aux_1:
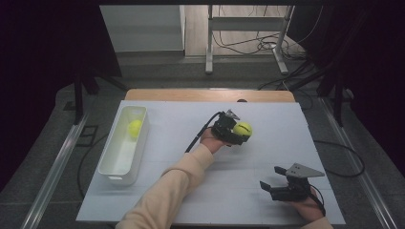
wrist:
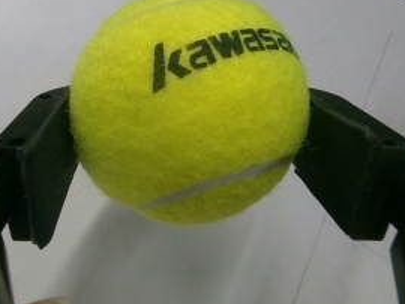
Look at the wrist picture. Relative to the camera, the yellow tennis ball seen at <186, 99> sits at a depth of 2.8 inches.
